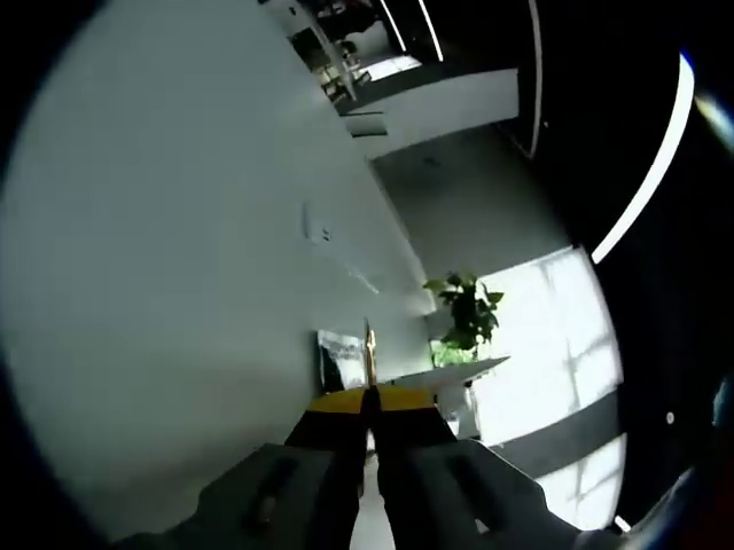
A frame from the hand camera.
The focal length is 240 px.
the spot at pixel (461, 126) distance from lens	7.9ft
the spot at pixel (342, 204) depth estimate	1.3ft
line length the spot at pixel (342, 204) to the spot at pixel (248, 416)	1.2ft
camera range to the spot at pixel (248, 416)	0.4ft
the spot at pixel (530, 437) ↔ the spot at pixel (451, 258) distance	7.3ft
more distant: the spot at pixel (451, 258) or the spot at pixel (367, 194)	the spot at pixel (451, 258)
